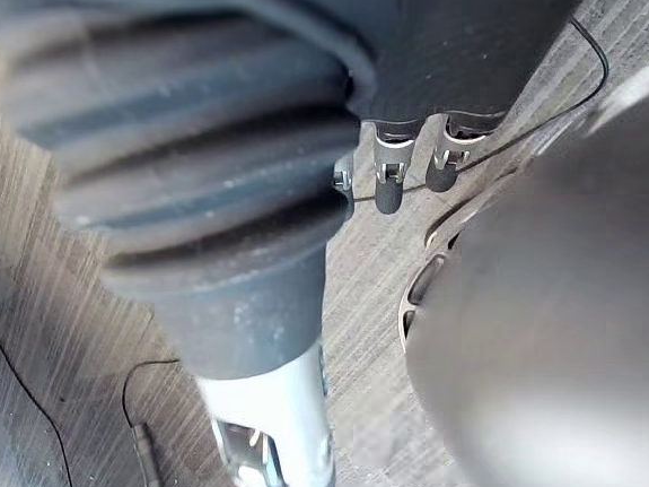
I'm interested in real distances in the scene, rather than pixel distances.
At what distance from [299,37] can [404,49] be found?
4.2cm

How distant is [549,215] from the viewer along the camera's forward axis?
163 mm

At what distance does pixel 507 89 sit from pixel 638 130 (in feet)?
0.370

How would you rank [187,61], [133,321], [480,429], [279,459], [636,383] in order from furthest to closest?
[133,321] > [480,429] > [636,383] > [279,459] > [187,61]

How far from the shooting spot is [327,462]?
3.45 inches

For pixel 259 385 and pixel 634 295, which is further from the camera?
pixel 634 295

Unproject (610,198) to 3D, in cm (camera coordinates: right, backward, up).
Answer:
(11.8, -14.7, 1.8)

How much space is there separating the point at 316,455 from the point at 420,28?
10.6cm

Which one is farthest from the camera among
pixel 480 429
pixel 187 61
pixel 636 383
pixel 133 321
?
pixel 133 321

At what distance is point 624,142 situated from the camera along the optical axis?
0.174m

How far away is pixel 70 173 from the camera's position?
4.9cm

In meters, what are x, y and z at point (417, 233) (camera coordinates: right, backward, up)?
(0.147, -0.552, 0.015)

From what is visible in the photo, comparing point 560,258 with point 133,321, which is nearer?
point 560,258

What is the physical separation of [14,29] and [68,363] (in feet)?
4.229

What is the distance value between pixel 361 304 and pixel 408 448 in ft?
0.976

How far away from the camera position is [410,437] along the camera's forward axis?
63.0 cm

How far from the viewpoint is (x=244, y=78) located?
0.049 m

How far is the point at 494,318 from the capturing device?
15.5cm

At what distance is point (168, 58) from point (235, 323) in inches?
1.56

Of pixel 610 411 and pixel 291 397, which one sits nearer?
pixel 291 397

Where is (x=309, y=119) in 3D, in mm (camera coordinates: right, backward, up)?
(-2, -58, 21)

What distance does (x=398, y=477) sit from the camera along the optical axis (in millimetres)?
656

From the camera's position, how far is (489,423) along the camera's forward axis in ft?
0.461
